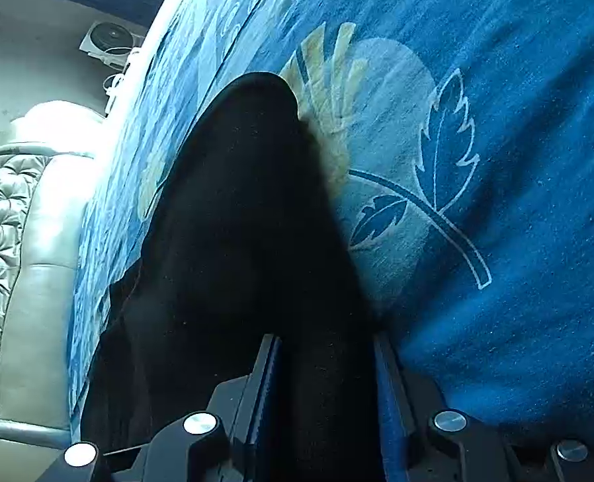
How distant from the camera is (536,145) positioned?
0.248 ft

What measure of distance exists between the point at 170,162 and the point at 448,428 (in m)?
0.356

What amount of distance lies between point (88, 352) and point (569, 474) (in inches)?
36.19

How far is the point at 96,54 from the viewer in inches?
92.36

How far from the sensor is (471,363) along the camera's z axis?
0.082m

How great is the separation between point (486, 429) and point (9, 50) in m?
3.292

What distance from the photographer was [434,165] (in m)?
0.102

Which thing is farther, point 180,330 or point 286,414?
point 180,330

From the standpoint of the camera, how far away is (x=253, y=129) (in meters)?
0.152

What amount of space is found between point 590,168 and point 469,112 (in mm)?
37

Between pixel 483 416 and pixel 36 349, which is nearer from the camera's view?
pixel 483 416

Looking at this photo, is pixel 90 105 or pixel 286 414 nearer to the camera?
pixel 286 414

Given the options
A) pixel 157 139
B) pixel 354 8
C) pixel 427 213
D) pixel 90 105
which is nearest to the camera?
pixel 427 213

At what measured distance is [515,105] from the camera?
0.266ft

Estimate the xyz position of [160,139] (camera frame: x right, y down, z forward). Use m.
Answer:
(-0.164, -0.121, 0.454)

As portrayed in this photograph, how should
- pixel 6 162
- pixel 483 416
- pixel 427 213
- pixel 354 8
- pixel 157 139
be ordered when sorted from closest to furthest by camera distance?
pixel 483 416
pixel 427 213
pixel 354 8
pixel 157 139
pixel 6 162

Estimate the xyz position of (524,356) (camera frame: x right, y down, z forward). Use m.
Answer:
(0.046, 0.024, 0.070)

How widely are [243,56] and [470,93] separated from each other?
8.07 inches

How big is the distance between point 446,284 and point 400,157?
1.63 inches

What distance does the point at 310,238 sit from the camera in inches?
5.03

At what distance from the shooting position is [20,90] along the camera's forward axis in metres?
2.027

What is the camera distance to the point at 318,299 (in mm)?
117

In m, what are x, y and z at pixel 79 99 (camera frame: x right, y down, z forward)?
(-1.404, -0.897, 2.212)
